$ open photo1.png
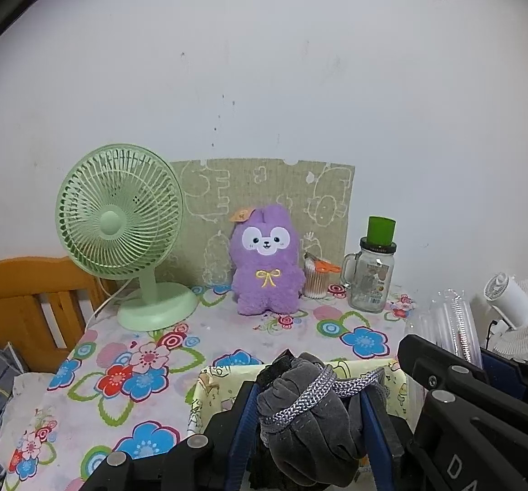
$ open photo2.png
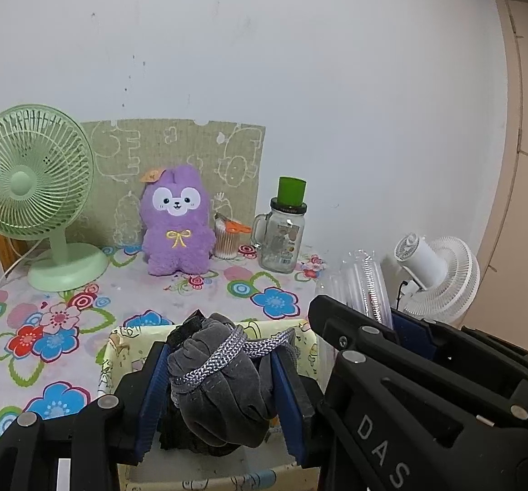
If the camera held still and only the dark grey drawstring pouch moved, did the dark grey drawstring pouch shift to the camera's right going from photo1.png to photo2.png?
no

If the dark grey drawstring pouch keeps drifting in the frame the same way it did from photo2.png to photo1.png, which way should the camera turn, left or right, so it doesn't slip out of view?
right

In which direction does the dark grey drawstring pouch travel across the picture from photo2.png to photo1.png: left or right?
right

